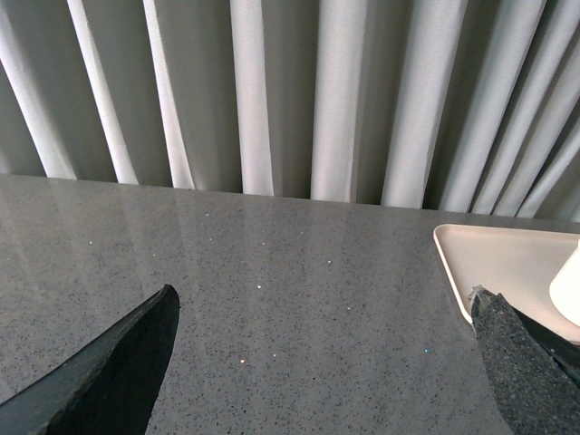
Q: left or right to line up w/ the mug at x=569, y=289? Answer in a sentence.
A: The lateral correction needed for the mug at x=569, y=289 is to the right.
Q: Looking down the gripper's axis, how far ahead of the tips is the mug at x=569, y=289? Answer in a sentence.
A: Only counting the approach direction, the mug at x=569, y=289 is forward of the fingertip plane by 0.230 m.
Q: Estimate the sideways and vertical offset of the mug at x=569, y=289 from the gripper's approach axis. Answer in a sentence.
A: The sideways and vertical offset from the gripper's axis to the mug at x=569, y=289 is 0.303 m to the right and 0.194 m down.
